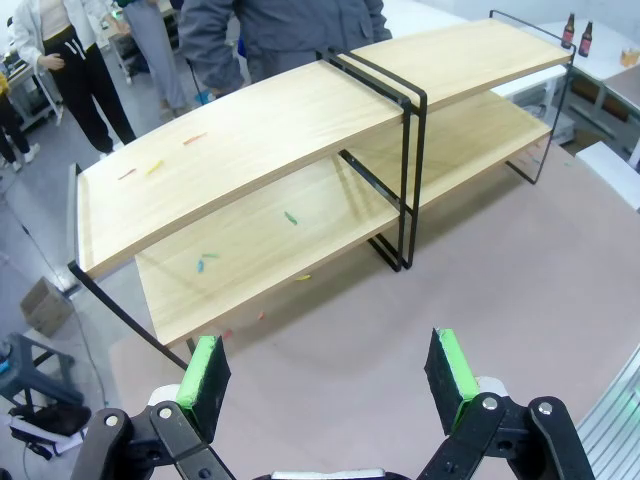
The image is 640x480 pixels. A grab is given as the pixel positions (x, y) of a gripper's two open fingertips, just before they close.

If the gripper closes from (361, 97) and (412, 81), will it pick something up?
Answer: Yes

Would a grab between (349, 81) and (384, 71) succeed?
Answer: Yes

